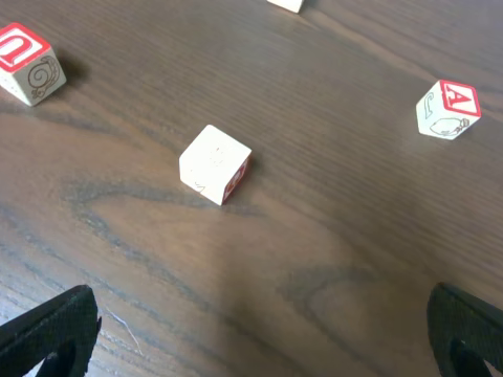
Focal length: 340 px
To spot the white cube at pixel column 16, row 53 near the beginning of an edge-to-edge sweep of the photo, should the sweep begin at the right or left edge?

left

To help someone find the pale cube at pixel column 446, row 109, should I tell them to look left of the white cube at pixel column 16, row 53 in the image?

no

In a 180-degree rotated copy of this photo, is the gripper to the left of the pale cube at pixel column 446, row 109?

no

